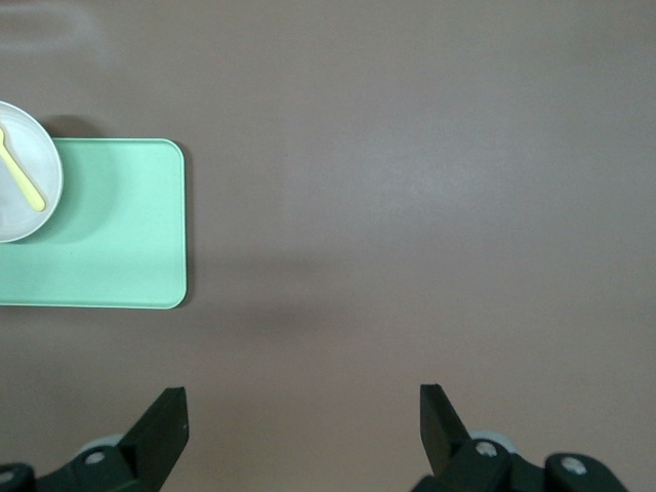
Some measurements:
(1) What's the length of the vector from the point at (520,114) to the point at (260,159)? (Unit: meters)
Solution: Somewhere around 0.396 meters.
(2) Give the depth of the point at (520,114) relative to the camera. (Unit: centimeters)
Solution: It's about 58.8 centimeters away.
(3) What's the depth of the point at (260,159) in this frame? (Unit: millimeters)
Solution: 610 millimeters from the camera.
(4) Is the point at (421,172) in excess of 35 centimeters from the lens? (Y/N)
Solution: Y
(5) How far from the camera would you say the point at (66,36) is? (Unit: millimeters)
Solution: Around 605 millimeters.
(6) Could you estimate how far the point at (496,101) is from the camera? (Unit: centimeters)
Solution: Maybe 58.8 centimeters.
